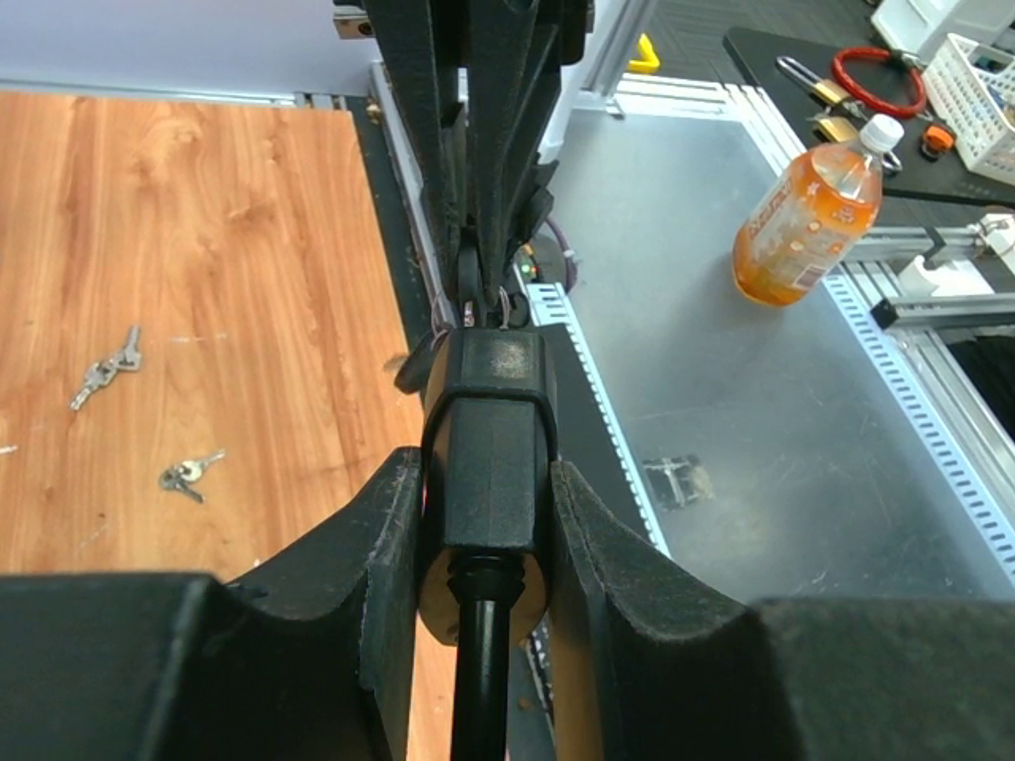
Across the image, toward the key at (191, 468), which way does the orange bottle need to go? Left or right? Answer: Left.
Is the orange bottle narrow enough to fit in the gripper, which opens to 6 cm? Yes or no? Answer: No.
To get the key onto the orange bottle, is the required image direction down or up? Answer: Up.
